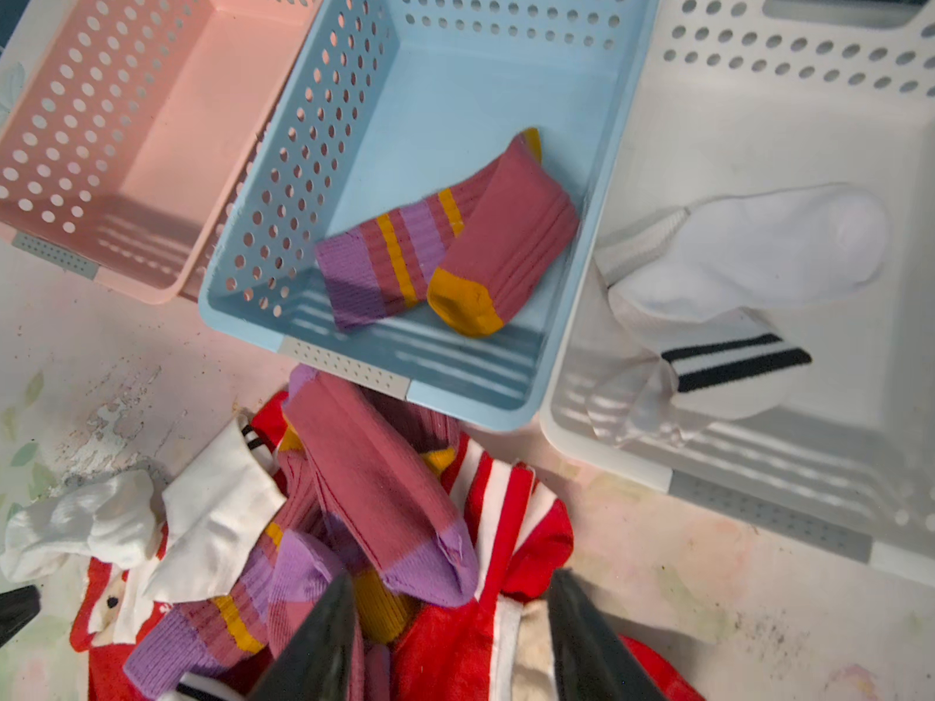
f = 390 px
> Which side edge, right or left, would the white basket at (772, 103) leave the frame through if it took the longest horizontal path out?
Left
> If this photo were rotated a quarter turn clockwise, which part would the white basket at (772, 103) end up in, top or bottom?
Bottom
